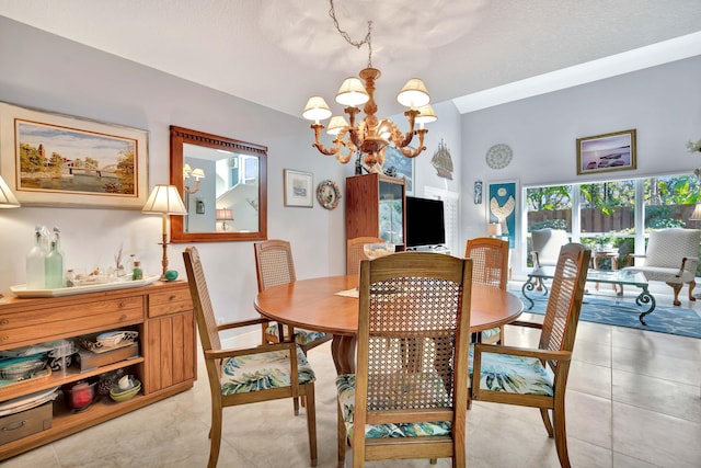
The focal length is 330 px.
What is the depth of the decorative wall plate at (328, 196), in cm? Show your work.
Opposite edges: (328, 179), (328, 210)
Physical size ≈ 35.6 cm
Size in the image = 210 - 179 = 31 px
Depth = focal length * physical size / size in the image = 330 * 35.6 / 31 = 379.0 cm
